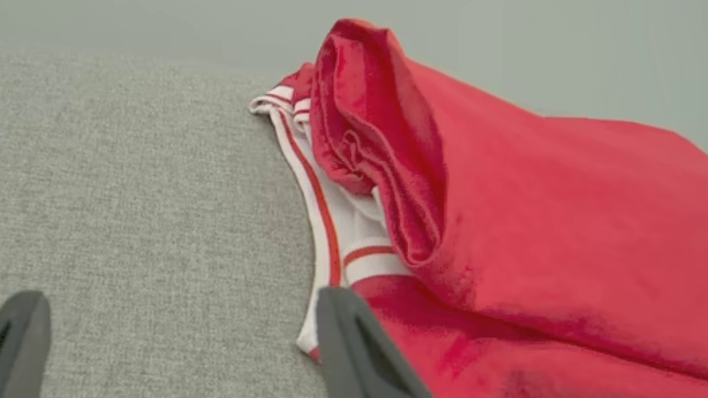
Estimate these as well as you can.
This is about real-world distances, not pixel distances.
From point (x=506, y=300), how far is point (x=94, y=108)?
roughly 175 mm
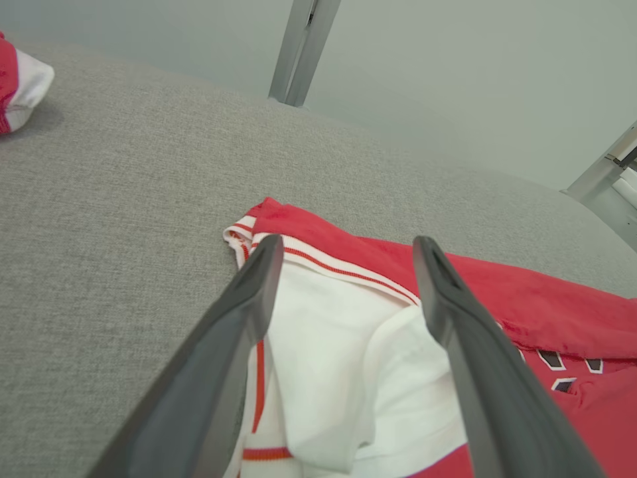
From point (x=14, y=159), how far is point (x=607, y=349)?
roughly 434 mm
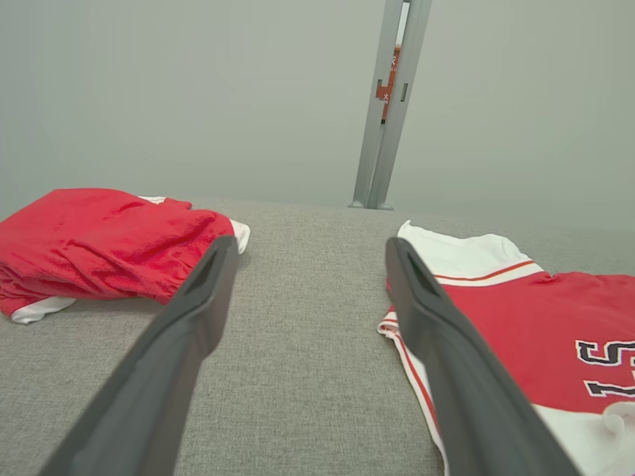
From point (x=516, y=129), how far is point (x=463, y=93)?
roughly 150 mm
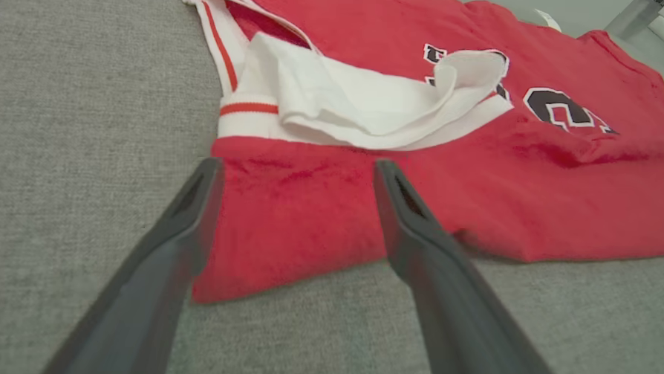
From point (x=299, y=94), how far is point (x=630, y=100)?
roughly 341 mm
